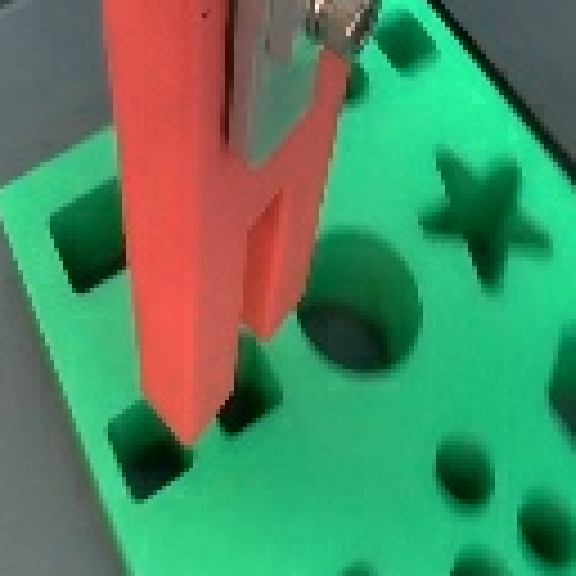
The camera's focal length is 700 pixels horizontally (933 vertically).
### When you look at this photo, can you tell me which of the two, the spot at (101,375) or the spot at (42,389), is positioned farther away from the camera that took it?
the spot at (42,389)

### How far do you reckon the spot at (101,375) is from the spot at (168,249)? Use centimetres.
about 12 centimeters

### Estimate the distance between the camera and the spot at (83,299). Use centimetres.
about 28 centimeters

